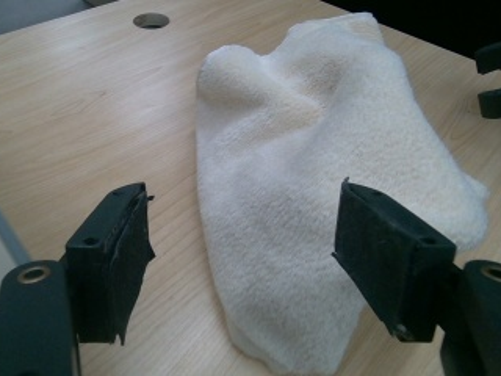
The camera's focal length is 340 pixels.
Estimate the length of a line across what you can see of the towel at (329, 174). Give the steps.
Real size ≈ 14.5 cm
Edges: (209, 254), (422, 114)
Apparent size = √((422 − 209)² + (254 − 114)²) = 255 px
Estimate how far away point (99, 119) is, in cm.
32.0
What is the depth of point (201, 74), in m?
0.26
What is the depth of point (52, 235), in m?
0.24
